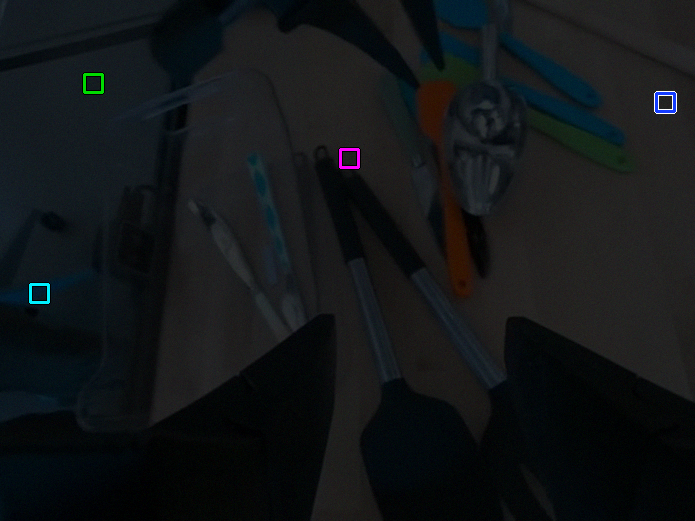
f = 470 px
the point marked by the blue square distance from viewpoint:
36.9 centimetres
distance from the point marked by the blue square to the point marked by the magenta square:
27.4 centimetres
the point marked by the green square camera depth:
189.6 centimetres
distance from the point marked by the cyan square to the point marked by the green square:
89.0 centimetres
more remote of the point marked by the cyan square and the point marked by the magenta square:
the point marked by the cyan square
